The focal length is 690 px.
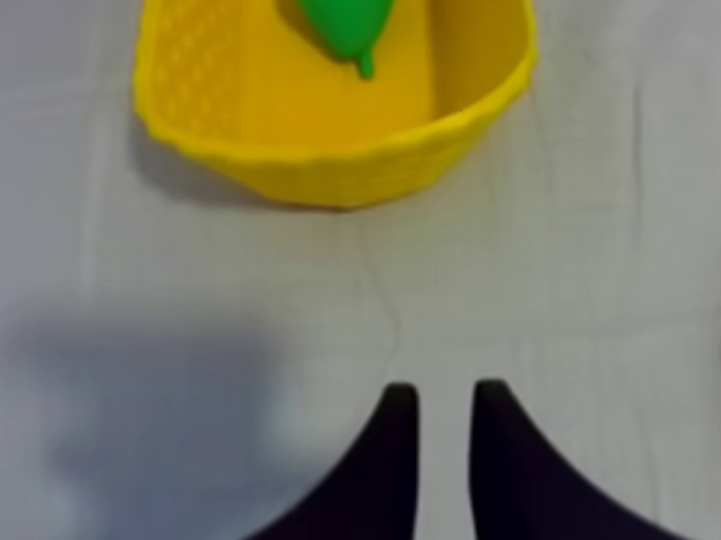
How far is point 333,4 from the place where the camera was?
388 mm

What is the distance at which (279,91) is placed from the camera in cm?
42.9

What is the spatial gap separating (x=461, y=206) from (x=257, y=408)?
6.83 inches

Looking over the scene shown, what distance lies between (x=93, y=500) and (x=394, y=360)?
0.216m

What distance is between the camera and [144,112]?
0.315 meters

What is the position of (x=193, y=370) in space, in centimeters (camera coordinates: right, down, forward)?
(-10.3, 6.2, 41.2)

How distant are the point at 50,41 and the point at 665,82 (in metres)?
0.460

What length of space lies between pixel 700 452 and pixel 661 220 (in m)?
0.145

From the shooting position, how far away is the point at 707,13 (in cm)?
42.3

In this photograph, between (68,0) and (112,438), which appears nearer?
(112,438)

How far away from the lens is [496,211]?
16.20 inches

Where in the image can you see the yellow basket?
(337, 138)

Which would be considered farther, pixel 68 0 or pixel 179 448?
pixel 68 0

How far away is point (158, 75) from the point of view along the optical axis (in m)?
0.336

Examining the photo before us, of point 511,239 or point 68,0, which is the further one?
point 68,0

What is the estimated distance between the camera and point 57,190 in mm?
454

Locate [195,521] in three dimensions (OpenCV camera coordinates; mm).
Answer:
(-103, 151, 389)

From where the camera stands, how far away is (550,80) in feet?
1.400
